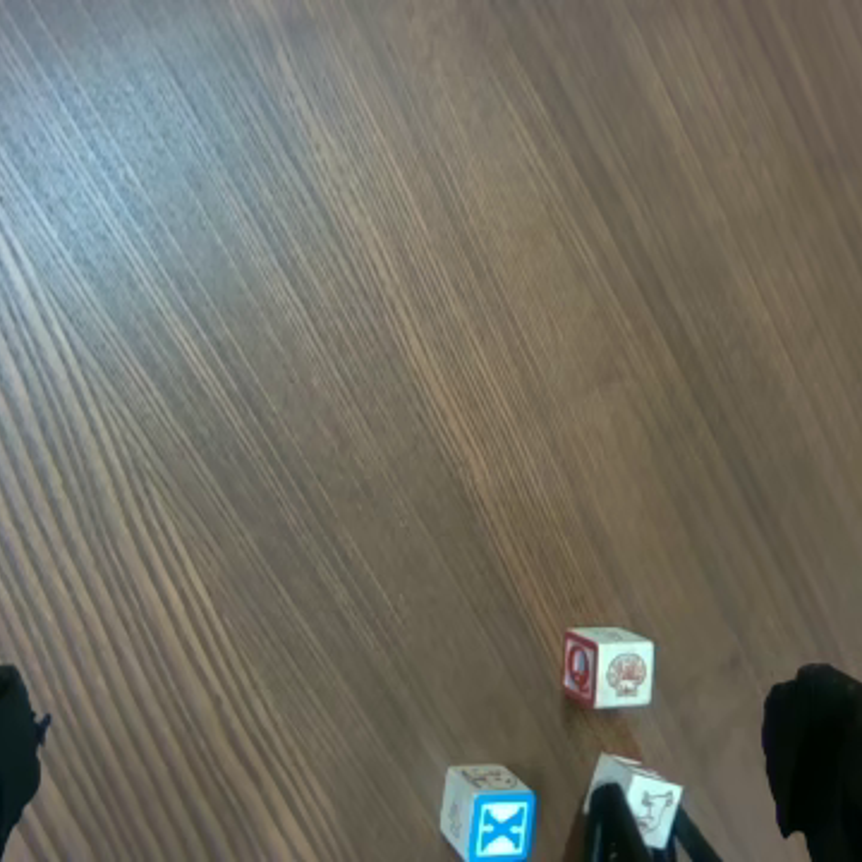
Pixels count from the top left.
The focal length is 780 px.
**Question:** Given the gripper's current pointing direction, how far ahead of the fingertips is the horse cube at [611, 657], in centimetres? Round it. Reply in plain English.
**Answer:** For the fingertips to be even with the horse cube at [611, 657], the arm must advance 20 centimetres.

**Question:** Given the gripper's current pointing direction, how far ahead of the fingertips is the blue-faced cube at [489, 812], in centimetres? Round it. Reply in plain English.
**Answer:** For the fingertips to be even with the blue-faced cube at [489, 812], the arm must advance 15 centimetres.

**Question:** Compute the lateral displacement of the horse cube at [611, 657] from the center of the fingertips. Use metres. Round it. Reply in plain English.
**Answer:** The lateral offset of the horse cube at [611, 657] from the gripper fingertips is 0.09 metres to the right.

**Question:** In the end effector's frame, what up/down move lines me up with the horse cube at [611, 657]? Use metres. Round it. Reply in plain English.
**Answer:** The TCP, moving up or down in the gripper frame to center on the horse cube at [611, 657], needs to go 0.17 metres down.

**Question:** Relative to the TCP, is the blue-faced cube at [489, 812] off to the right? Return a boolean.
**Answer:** true

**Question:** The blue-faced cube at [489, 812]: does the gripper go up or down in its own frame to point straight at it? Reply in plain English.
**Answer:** To aim directly at the blue-faced cube at [489, 812], the end effector must shift, in its own frame, down.

